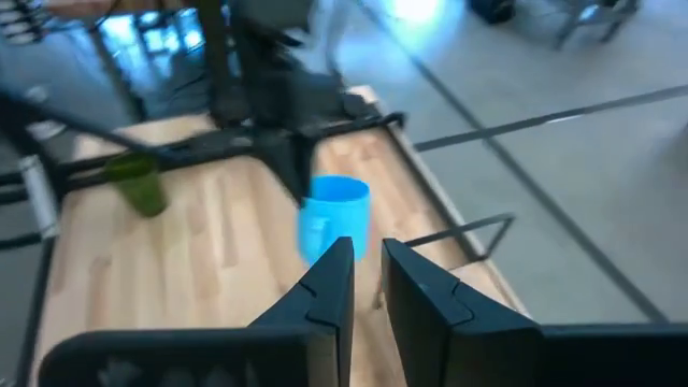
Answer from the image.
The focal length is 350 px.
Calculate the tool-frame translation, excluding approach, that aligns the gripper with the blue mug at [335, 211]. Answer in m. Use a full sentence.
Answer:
Aligning the claw with the blue mug at [335, 211] in the tool frame takes 0.017 meters to the left and 0.093 meters down.
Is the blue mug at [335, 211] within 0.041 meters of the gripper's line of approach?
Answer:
No.
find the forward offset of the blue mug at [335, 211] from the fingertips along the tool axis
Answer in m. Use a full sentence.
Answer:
The approach-axis offset between the TCP and the blue mug at [335, 211] is 0.247 meters.
